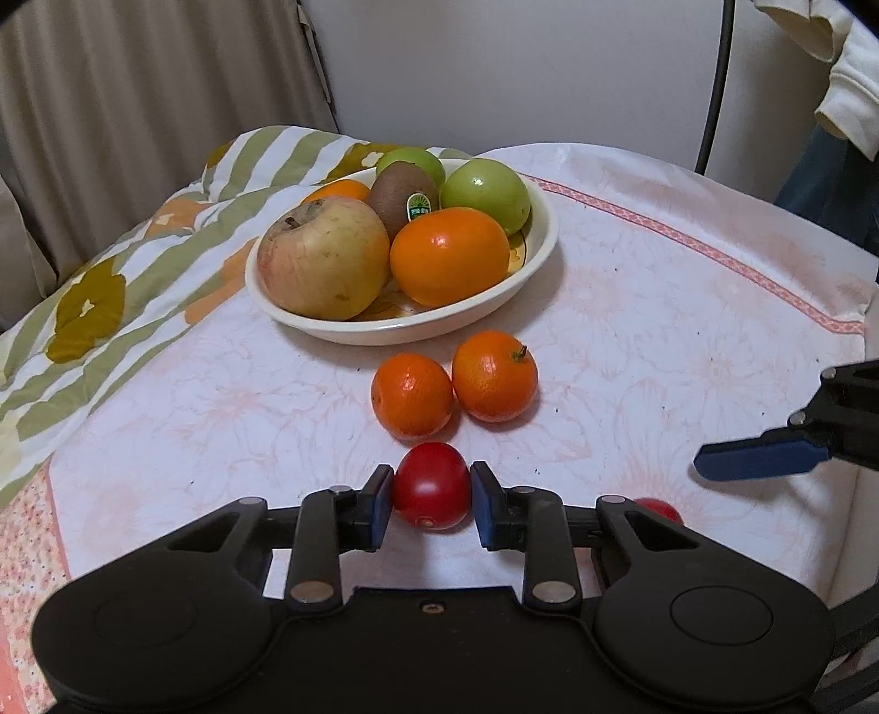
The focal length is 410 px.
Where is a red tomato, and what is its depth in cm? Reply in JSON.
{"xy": [432, 485], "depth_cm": 13.6}
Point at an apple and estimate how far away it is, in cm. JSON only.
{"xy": [322, 256], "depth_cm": 17.4}
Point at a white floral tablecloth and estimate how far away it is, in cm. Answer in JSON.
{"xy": [660, 306], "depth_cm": 20.9}
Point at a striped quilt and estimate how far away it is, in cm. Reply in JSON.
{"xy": [109, 286], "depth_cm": 60.2}
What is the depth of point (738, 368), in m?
0.176
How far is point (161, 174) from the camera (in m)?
0.897
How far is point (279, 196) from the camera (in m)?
0.674
